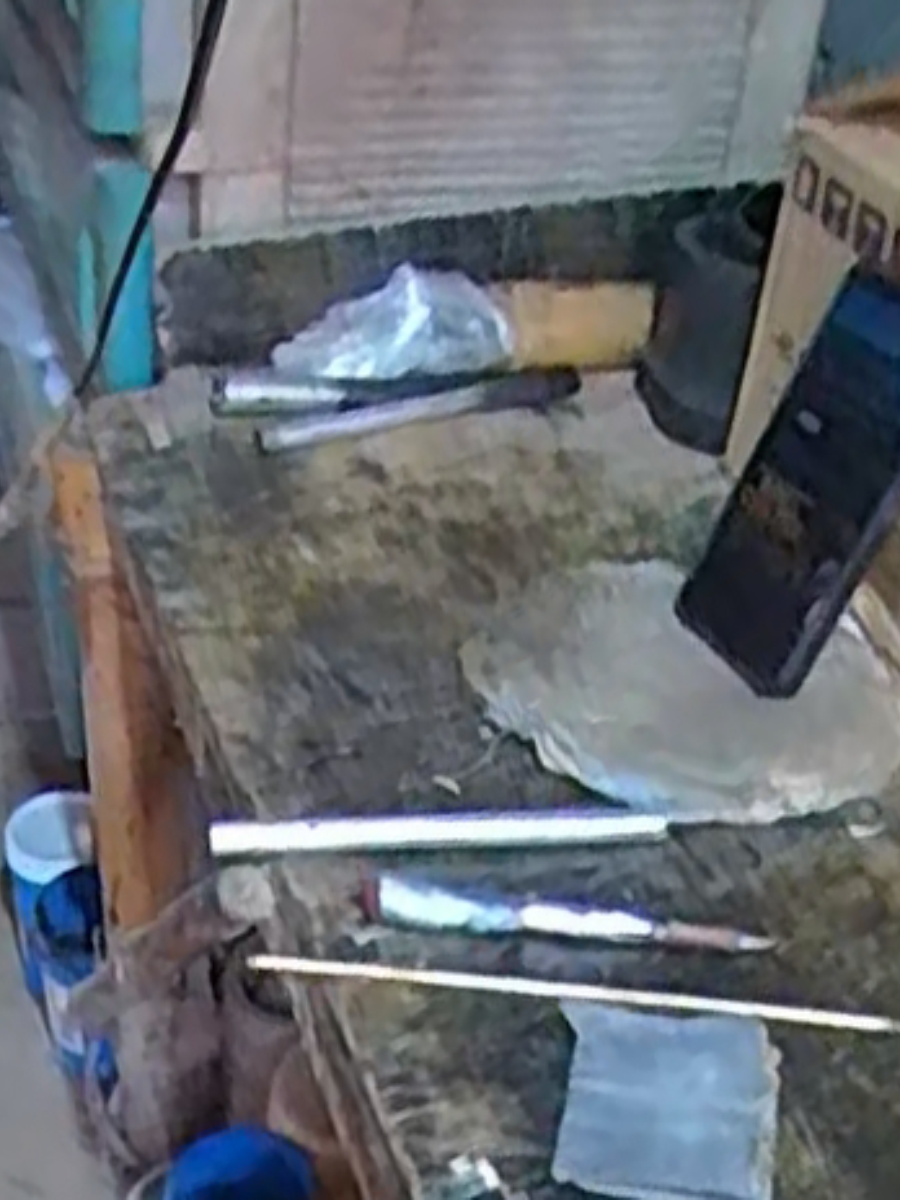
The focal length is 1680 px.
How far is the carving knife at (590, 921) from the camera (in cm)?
56.5
